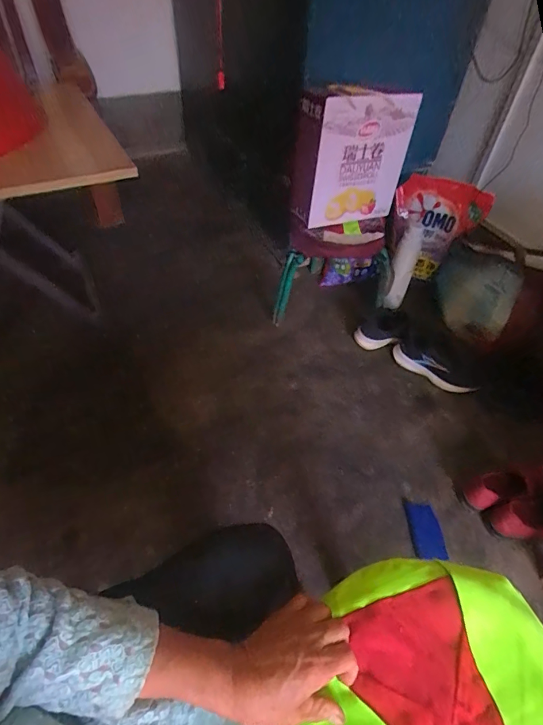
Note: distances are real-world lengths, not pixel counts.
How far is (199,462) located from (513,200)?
1.04 m

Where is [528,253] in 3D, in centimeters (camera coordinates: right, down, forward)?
(68.5, -28.8, 111.1)

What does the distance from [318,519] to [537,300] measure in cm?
80.9

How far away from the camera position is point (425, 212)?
3.898 feet

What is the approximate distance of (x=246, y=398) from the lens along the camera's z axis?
41.65 inches

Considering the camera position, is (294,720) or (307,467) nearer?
(294,720)

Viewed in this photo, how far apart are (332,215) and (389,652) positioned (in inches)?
37.49

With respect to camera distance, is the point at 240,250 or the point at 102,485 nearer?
the point at 102,485

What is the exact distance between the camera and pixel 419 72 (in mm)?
1057

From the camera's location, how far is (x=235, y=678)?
0.33 metres

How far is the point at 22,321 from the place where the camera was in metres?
1.10

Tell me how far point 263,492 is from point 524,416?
657mm

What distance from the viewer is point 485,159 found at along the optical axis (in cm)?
117.5

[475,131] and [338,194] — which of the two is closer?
[338,194]

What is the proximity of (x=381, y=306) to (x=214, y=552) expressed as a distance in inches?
36.65

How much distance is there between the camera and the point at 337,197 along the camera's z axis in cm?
104.3

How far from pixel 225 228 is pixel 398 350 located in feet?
2.13

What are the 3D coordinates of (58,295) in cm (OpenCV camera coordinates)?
(-57.2, -17.9, 107.3)

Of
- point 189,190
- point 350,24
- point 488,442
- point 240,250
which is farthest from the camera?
point 240,250

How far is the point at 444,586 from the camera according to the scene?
16.97 inches

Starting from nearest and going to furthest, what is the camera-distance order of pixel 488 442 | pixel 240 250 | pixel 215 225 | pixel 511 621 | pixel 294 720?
pixel 294 720
pixel 511 621
pixel 488 442
pixel 215 225
pixel 240 250

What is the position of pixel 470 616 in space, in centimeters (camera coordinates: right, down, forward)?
(20.5, 26.2, 41.3)

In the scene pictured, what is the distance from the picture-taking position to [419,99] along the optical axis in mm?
965
